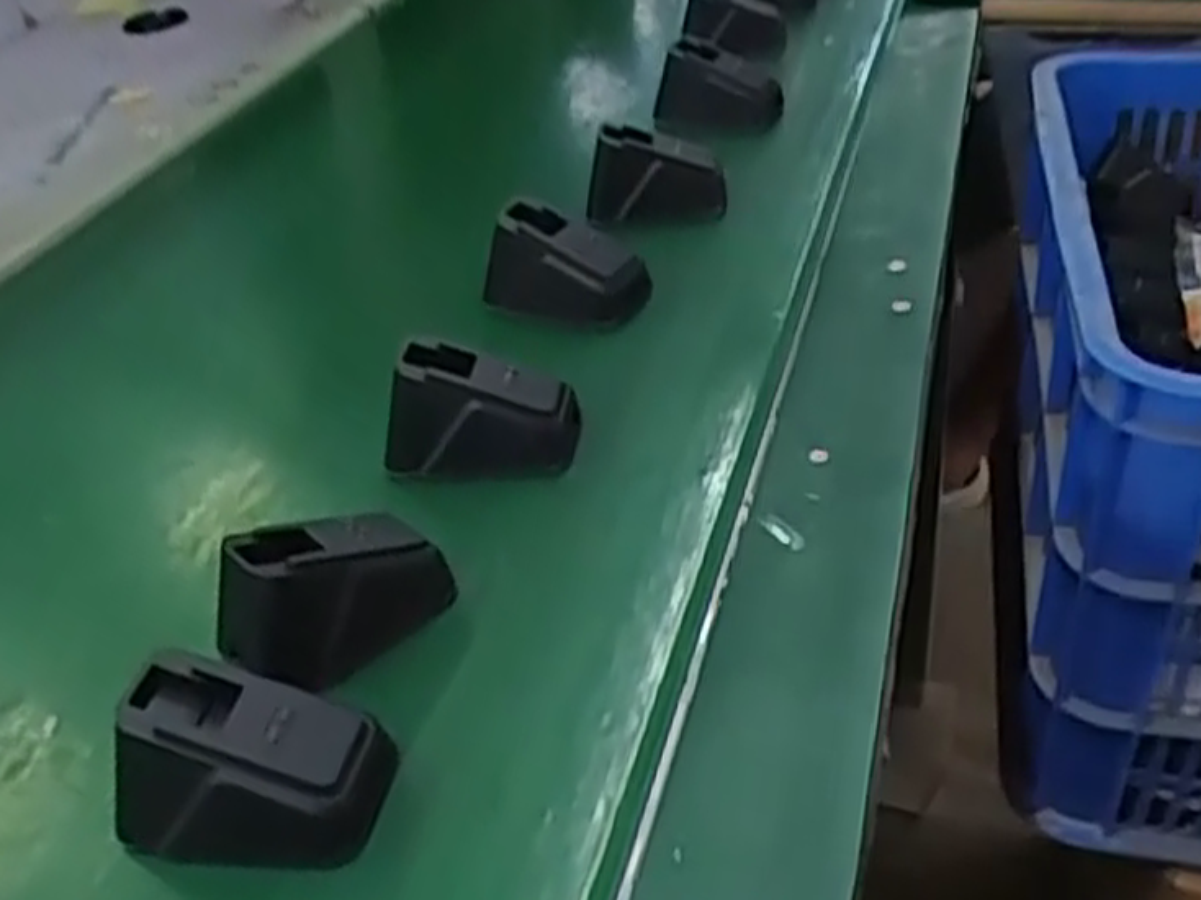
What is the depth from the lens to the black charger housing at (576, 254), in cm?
54.6
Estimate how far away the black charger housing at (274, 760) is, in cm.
32.5
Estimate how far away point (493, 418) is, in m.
0.442
